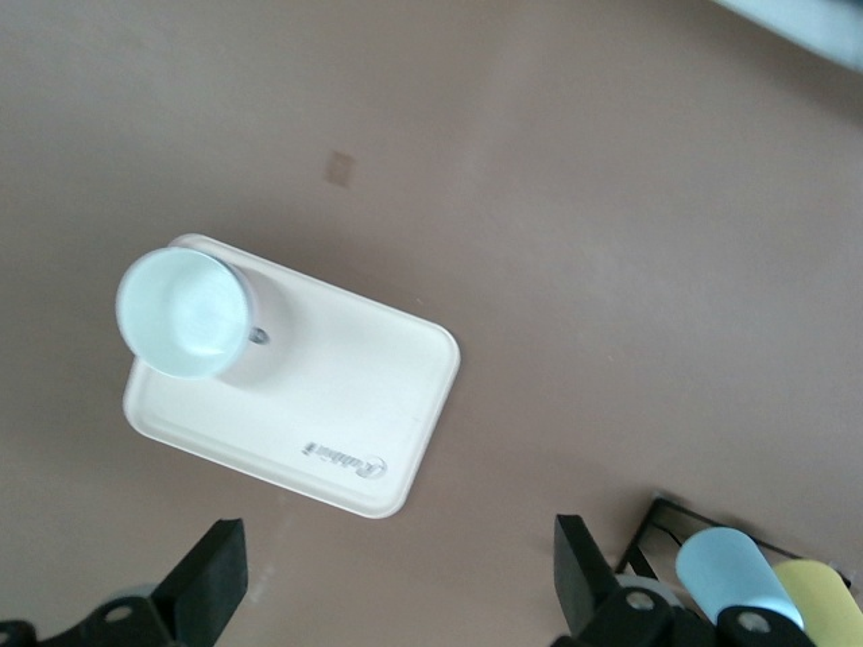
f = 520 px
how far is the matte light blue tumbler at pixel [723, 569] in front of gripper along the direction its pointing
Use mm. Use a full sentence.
Moving straight along its axis, the tool tip reaches the level of the matte light blue tumbler at pixel [723, 569] after 259 millimeters.
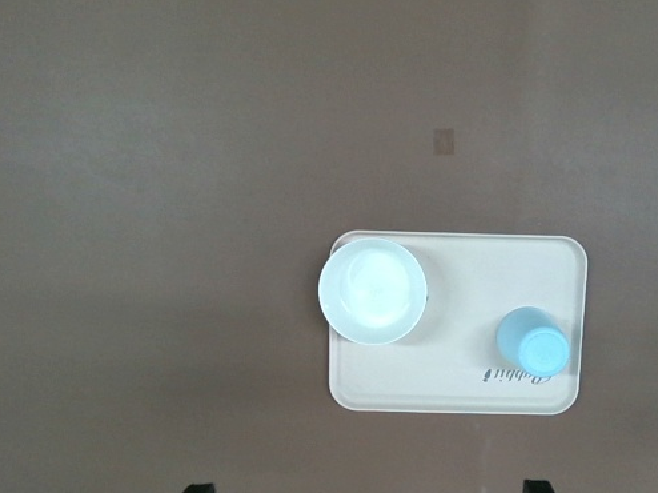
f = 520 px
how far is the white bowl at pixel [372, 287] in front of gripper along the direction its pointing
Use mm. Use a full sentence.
Moving straight along its axis, the tool tip reaches the level of the white bowl at pixel [372, 287] after 444 millimeters.
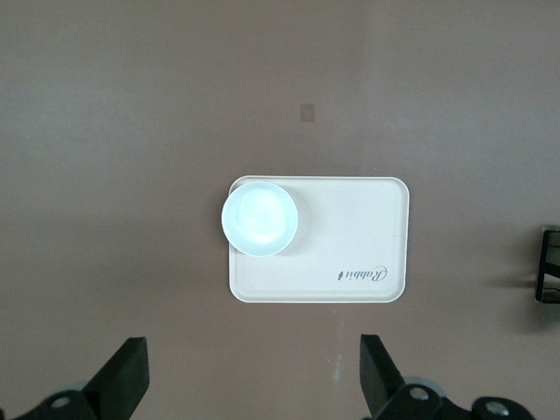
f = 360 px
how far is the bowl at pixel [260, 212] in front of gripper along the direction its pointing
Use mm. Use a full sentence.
Moving straight along its axis, the tool tip reaches the level of the bowl at pixel [260, 212] after 435 millimeters.
